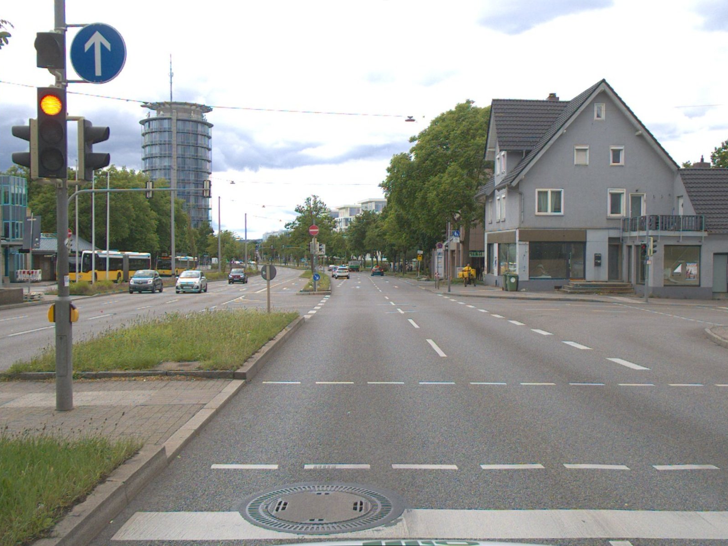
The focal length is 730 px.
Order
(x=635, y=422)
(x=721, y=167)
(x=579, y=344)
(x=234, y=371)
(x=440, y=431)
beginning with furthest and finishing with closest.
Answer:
(x=721, y=167) > (x=579, y=344) > (x=234, y=371) > (x=635, y=422) > (x=440, y=431)

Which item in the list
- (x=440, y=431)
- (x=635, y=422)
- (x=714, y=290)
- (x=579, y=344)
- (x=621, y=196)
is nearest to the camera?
(x=440, y=431)

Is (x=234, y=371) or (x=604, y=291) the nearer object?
(x=234, y=371)

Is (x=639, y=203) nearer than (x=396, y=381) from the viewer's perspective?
No

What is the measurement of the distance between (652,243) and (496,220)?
15.4 metres

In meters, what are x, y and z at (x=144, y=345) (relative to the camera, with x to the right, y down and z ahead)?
(-3.25, 1.03, 10.99)

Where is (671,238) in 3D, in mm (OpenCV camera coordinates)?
(16736, -1810, 39513)

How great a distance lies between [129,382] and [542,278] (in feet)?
121

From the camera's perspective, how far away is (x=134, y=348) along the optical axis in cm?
1073

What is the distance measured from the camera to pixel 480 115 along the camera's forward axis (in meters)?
61.0

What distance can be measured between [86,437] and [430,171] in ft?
184

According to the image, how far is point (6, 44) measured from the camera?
11.8ft

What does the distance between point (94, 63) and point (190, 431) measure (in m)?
3.72

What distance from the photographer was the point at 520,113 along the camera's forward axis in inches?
1891

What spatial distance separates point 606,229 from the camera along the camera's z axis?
43.6 m

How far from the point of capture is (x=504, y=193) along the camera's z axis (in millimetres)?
47808

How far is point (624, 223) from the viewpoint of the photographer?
4366 cm

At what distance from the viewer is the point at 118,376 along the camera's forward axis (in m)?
9.74

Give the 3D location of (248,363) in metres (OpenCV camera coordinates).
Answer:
(-1.65, 1.23, 10.49)

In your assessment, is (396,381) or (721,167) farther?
(721,167)

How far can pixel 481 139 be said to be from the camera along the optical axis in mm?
58821

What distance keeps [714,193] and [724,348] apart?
1182 inches

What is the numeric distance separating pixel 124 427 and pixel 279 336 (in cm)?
765
